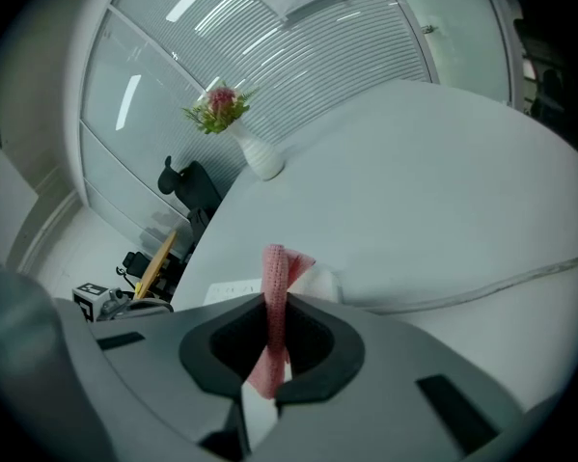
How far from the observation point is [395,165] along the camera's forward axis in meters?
0.196

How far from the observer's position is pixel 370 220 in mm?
177

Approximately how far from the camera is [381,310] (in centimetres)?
11.7

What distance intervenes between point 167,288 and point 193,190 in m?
2.530

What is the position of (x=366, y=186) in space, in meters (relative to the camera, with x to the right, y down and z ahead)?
(0.122, -0.068, 0.210)

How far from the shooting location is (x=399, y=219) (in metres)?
0.154

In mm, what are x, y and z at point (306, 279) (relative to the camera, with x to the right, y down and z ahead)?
(20, 55, 162)

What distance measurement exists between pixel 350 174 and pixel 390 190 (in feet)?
0.288

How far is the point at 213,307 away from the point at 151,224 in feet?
7.686

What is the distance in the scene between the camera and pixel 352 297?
141 millimetres

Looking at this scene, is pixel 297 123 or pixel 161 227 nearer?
pixel 297 123

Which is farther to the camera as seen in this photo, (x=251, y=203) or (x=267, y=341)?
(x=251, y=203)

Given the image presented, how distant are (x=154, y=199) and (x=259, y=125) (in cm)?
138.2

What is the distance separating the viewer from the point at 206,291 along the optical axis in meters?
0.301

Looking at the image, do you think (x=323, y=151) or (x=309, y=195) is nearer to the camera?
(x=309, y=195)

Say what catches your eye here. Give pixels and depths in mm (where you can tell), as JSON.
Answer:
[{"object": "strip", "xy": [231, 291], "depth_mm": 212}, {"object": "pink cloth", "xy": [274, 312], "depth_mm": 89}, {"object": "white cord", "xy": [474, 292]}]

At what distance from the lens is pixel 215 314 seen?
0.067 metres

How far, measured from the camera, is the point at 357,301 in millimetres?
136
